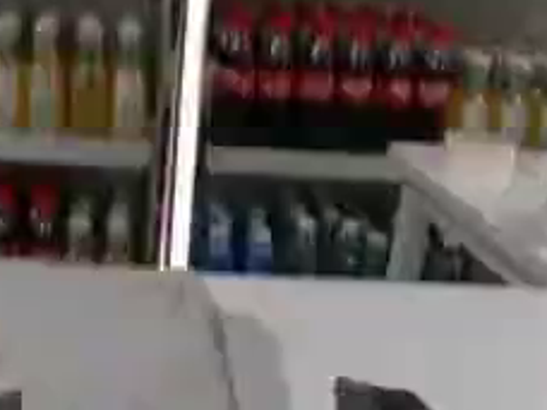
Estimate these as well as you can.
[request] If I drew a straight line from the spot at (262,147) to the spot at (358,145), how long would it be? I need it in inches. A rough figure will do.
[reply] 7 in
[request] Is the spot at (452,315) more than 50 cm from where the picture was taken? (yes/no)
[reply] Yes
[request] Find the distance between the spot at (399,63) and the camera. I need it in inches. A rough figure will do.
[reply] 57 in
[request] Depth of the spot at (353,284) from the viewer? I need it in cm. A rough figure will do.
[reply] 69 cm
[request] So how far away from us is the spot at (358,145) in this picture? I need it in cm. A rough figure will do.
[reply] 147 cm
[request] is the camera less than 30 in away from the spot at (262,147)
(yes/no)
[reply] No
